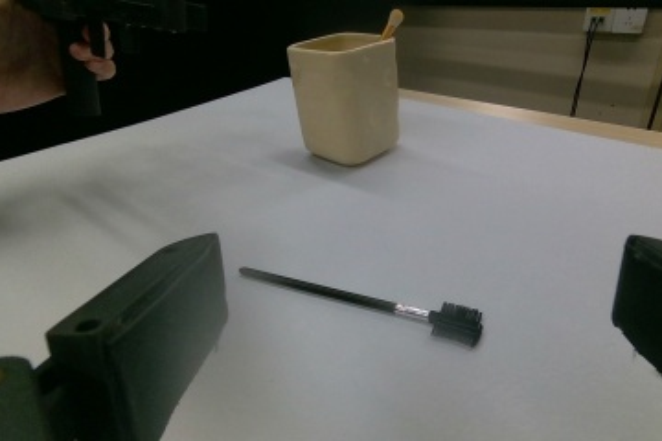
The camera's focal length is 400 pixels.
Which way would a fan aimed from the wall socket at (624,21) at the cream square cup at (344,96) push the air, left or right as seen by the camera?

left

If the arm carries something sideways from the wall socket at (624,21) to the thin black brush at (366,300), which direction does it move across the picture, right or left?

left

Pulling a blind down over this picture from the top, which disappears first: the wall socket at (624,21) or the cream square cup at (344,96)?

the wall socket

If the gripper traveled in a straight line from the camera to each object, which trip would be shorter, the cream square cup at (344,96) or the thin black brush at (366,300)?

the thin black brush

